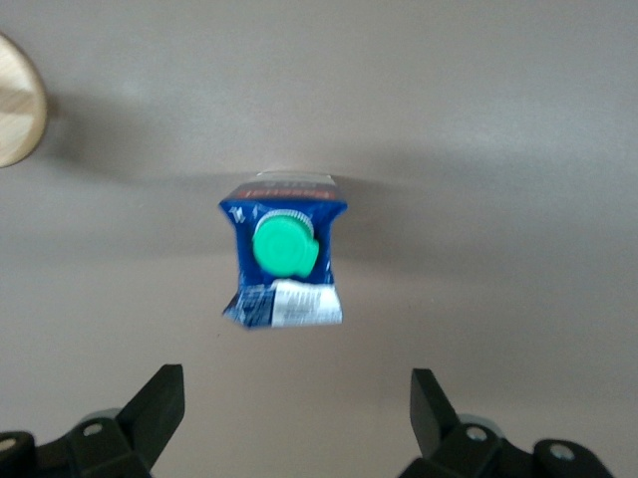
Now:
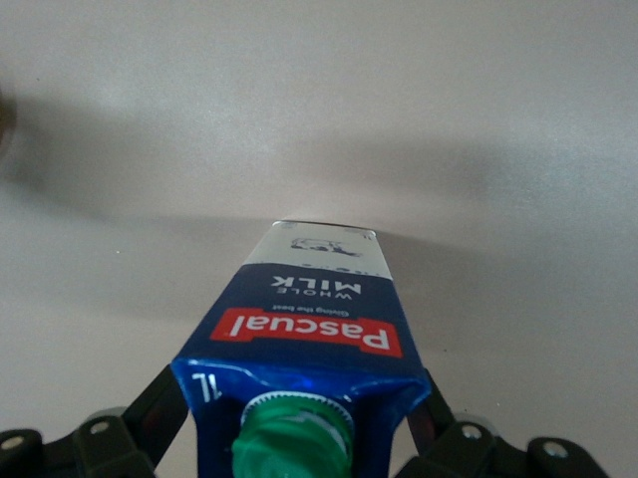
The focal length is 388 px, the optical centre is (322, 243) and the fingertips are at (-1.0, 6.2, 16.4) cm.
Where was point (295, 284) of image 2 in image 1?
[277, 184]
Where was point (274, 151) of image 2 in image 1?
[254, 122]
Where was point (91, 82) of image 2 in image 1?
[114, 78]
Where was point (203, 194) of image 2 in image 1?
[203, 156]
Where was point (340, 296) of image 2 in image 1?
[303, 187]
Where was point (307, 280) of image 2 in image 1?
[284, 183]
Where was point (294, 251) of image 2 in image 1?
[274, 179]
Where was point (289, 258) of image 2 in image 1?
[271, 181]
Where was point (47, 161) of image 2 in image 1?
[83, 140]
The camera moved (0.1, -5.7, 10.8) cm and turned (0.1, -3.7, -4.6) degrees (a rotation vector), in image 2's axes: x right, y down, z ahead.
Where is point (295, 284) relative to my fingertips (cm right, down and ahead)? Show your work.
Same point in image 1: (277, 184)
Lens distortion: small
With the camera's turn undone = (277, 184) rotated by (-0.1, 3.7, 4.6) degrees = (307, 183)
Shift in y = 183 - 284 = -101 px
Pixels from centre = 183 - 243 = -60 px
Depth = (focal length · move down - pixels from centre · move ahead) / shift = (388 · (-5.7) - (-60) · 10.8) / (-101) = (-2211.6 - (-648)) / (-101) = -1563.6 / (-101) = 15.5 cm
Right of the camera = (x - centre x) · depth / focal length = (295 - 322) · 15.5 / 388 = -1.1 cm
Down from the camera = (y - centre y) · depth / focal length = (284 - 243) · 15.5 / 388 = 1.6 cm
From the fingertips = (right, down, depth) - fingertips = (-1.1, 1.6, 15.5) - (-1.0, 6.2, 16.4) = (-0.1, -4.6, -0.9) cm
Between the fingers? no
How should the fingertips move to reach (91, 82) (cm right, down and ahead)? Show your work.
Same point in image 1: (114, 78)
Lens distortion: small
With the camera's turn undone = (114, 78) rotated by (-0.1, 3.7, 4.6) degrees = (159, 69)
Shift in x = 159 - 91 = 68 px
Pixels from centre = 159 - 322 = -163 px
Depth = (focal length · move right - pixels from centre · move ahead) / shift = (388 · 0.1 - (-163) · 10.8) / 68 = (38.8 - (-1760.4)) / 68 = 1799.2 / 68 = 26.5 cm
Right of the camera ≈ -16.0 cm
Down from the camera ≈ -11.2 cm
From the fingertips = (right, down, depth) - fingertips = (-16.0, -11.2, 26.5) - (-1.0, 6.2, 16.4) = (-15.0, -17.4, 10.1) cm
Between the fingers? no
